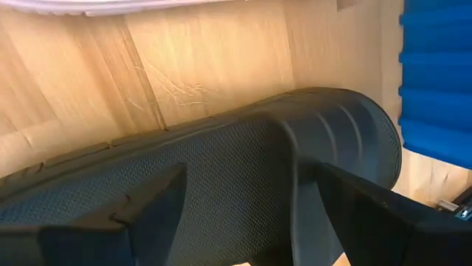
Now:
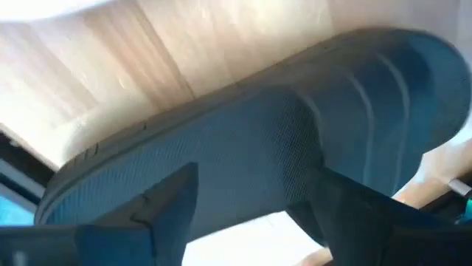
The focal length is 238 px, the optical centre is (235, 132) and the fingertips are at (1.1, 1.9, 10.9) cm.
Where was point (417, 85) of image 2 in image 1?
[366, 131]
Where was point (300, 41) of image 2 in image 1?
[268, 90]
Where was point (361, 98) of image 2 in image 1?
[327, 133]
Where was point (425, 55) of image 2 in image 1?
[369, 110]
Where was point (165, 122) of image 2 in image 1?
[137, 141]
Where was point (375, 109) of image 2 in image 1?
[337, 144]
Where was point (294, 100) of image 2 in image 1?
[271, 126]
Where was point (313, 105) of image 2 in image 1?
[289, 129]
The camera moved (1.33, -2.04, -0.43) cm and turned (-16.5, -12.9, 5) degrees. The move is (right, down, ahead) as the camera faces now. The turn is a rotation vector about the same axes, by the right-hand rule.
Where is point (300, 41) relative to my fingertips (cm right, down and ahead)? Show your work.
Same point in image 1: (268, 90)
Lens distortion: small
Without the rotation = (268, 90) rotated by (16.5, 12.9, -5) degrees = (325, 2)
Parallax in y = 2 - 41 = -39 px
Pixels from centre = 2 - 132 = -130 px
Depth = (focal length × move down - pixels from centre × move ahead) / parallax = (238 × (-2.04) - (-130) × (-0.43)) / (-39) = (-485.52 - 55.9) / (-39) = -541.42 / (-39) = 13.9 cm
Right of the camera = (x - centre x) × depth / focal length = (300 - 235) × 13.9 / 238 = 3.8 cm
Down from the camera = (y - centre y) × depth / focal length = (41 - 132) × 13.9 / 238 = -5.3 cm
From the fingertips = (right, down, depth) - fingertips = (3.8, -5.3, 13.9) - (1.1, 1.9, 10.9) = (2.7, -7.2, 3.0) cm
Would closing now pinch that exact spot? no
